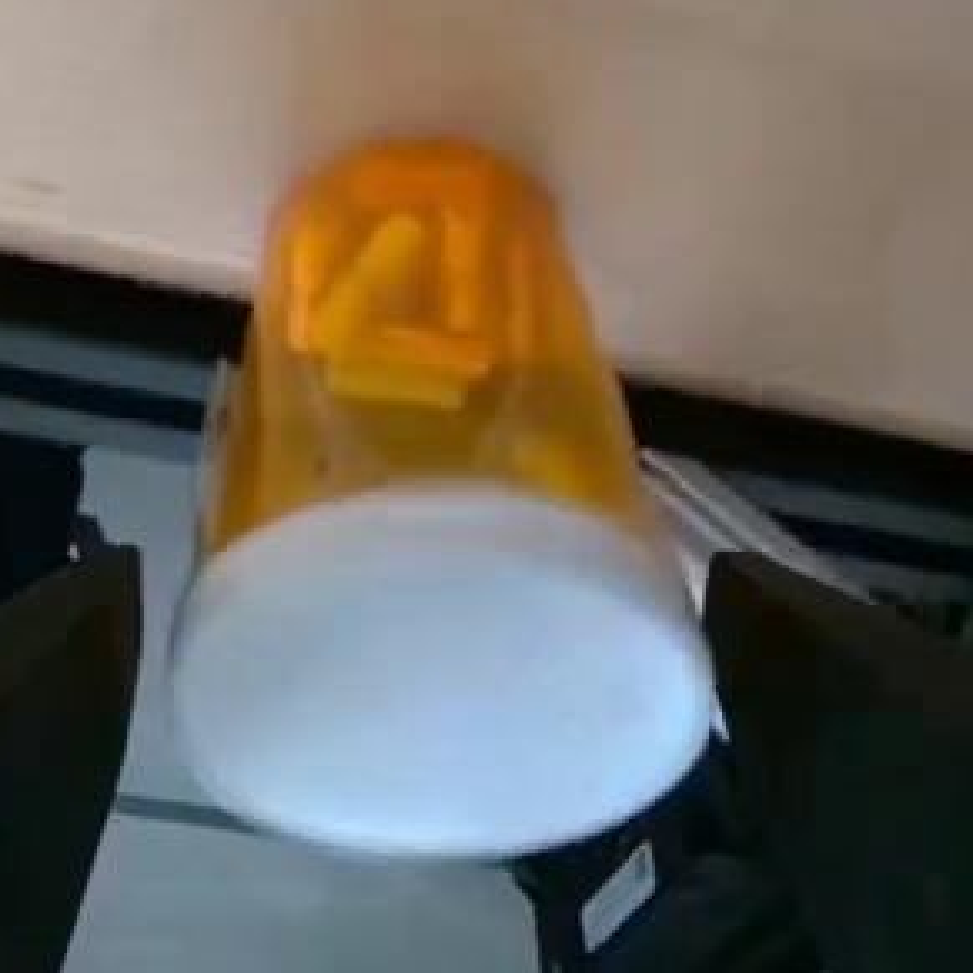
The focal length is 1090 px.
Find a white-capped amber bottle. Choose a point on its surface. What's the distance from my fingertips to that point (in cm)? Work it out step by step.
Where the fingertips would meet: pixel (437, 587), depth: about 10.9 cm
White-capped amber bottle: pixel (443, 677), depth: about 9.4 cm
Forward = object depth - fingertip depth = 9.4 - 10.9 = -1.5 cm
Right of the fingertips: about -0.1 cm
Down from the fingertips: about 0.5 cm
Distance = sqrt(forward^2 + right^2 + down^2) = sqrt((-1.5)^2 + (-0.1)^2 + 0.5^2) = 1.6 cm
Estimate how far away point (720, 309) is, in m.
0.152
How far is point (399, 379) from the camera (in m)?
0.102
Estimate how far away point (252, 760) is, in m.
0.098
